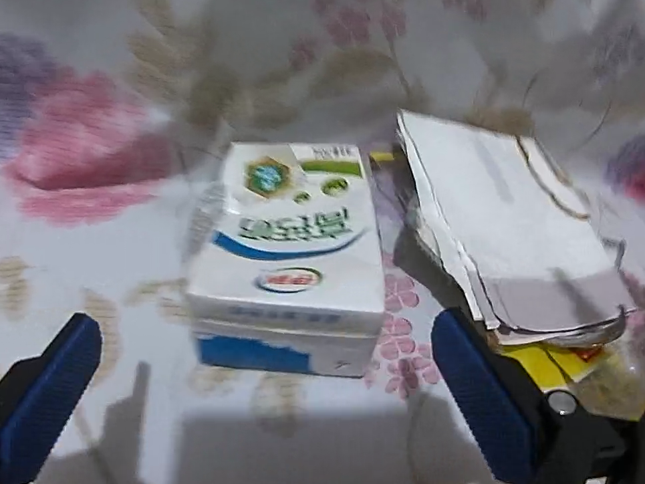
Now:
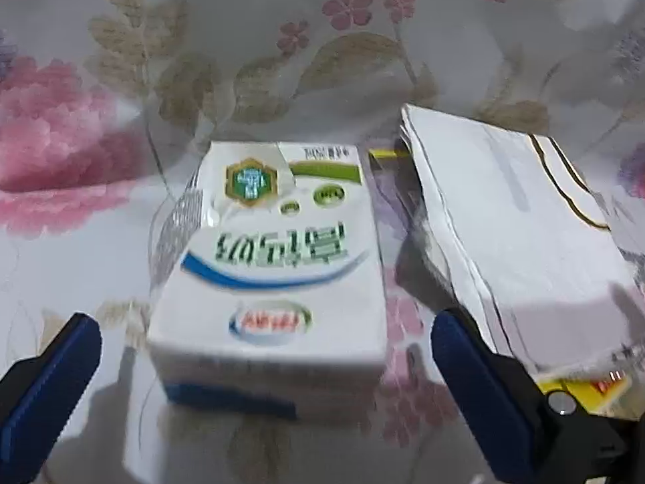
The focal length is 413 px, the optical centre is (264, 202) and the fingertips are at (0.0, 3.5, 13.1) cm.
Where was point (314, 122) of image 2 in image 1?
[321, 127]
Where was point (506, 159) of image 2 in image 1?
[492, 158]
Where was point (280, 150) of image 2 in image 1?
[292, 150]
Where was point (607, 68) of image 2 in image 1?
[585, 75]
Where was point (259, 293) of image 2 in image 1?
[278, 261]
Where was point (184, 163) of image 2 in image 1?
[206, 164]
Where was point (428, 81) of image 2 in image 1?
[420, 91]
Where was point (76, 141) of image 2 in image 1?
[111, 143]
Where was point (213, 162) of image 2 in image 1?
[234, 160]
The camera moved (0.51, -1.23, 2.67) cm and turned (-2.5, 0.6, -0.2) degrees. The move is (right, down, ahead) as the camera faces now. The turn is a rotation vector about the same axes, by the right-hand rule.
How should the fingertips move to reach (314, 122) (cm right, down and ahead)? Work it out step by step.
Same point in image 1: (321, 127)
Lens distortion: small
Corrected for the turn = (321, 127) rotated by (2.5, -0.6, 0.2) degrees = (317, 109)
Shift in y = 109 - 122 = -13 px
Pixels from centre = 109 - 202 = -93 px
Depth = (focal length · move down - pixels from centre · move ahead) / shift = (413 · (-1.23) - (-93) · 2.67) / (-13) = (-507.99 - (-248.31)) / (-13) = -259.68 / (-13) = 20.0 cm
Right of the camera = (x - centre x) · depth / focal length = (314 - 264) · 20.0 / 413 = 2.4 cm
Down from the camera = (y - centre y) · depth / focal length = (122 - 202) · 20.0 / 413 = -3.9 cm
From the fingertips = (right, down, depth) - fingertips = (2.4, -3.9, 20.0) - (0.0, 3.5, 13.1) = (2.4, -7.4, 6.9) cm
If I closed now, would that point be between the fingertips? no
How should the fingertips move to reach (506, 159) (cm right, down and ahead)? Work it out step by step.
Same point in image 1: (492, 158)
Lens distortion: too large to triangulate
Depth ≈ 18.3 cm
Right of the camera ≈ 12.3 cm
Down from the camera ≈ -2.2 cm
From the fingertips = (right, down, depth) - fingertips = (12.3, -2.2, 18.3) - (0.0, 3.5, 13.1) = (12.3, -5.7, 5.2) cm
If I closed now, would that point be between the fingertips? no
